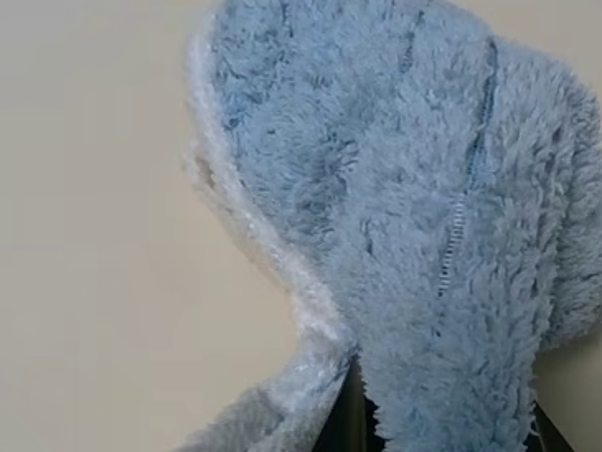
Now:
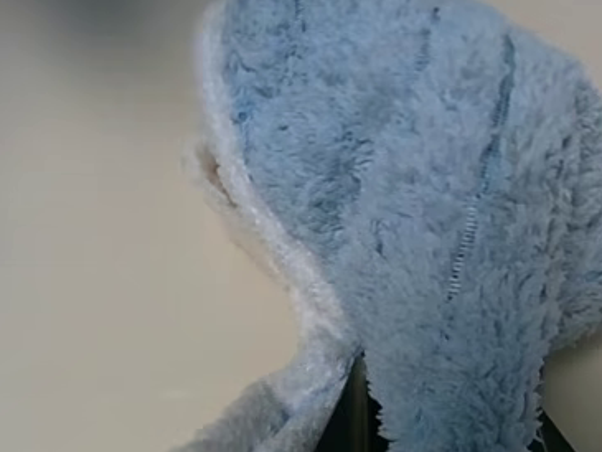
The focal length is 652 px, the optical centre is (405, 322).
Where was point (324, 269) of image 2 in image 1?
moved
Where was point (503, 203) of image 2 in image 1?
moved
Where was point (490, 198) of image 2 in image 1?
moved
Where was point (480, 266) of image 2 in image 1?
moved
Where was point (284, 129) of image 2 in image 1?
moved
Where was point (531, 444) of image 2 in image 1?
on the gripper
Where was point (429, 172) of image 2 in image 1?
moved
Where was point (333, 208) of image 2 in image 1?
moved
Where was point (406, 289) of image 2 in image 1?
moved
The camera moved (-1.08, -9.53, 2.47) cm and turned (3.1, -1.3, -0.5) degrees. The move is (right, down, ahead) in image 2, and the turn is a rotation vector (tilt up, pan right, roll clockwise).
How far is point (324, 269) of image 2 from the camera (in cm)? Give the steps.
Match in image 1: it moved, so can't triangulate
Depth by eye ~ 12.2 cm
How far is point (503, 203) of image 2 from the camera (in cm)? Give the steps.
Match in image 1: it moved, so can't triangulate
Depth by eye ~ 11.1 cm
